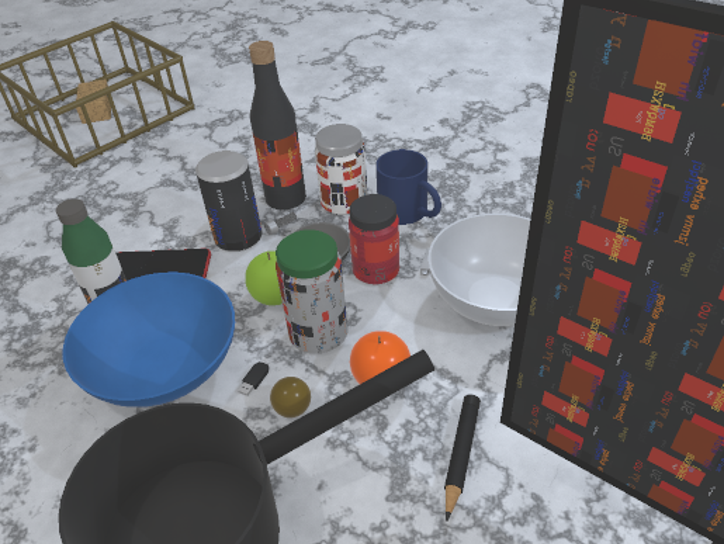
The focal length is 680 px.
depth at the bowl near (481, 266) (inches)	33.8
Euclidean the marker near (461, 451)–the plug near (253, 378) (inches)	9.5
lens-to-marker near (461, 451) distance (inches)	26.0
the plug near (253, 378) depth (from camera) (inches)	29.6
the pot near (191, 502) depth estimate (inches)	25.6
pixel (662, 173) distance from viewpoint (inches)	13.6
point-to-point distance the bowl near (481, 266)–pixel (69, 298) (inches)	20.6
